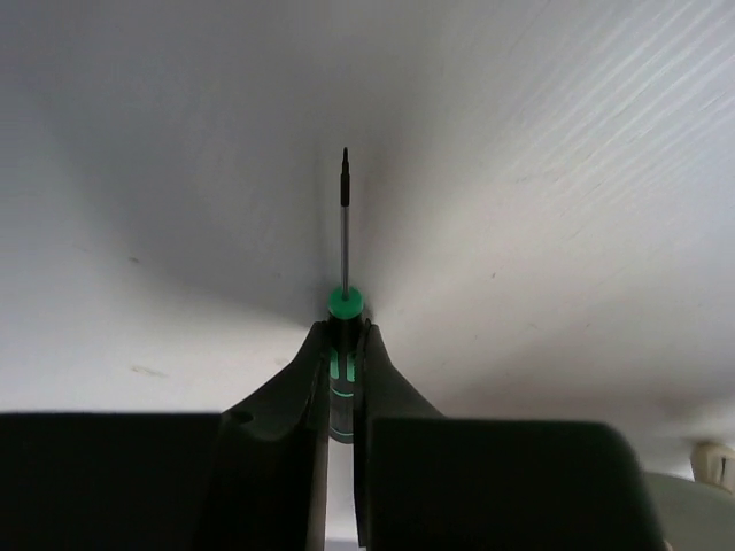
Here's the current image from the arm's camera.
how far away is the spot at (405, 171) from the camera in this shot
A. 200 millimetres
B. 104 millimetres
B
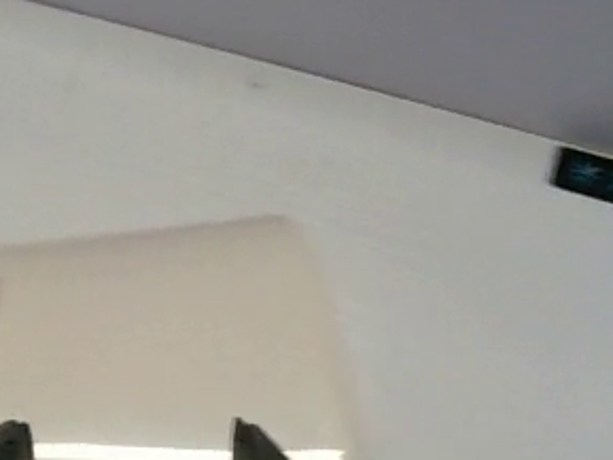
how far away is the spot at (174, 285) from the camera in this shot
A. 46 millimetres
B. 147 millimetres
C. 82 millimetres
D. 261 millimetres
D
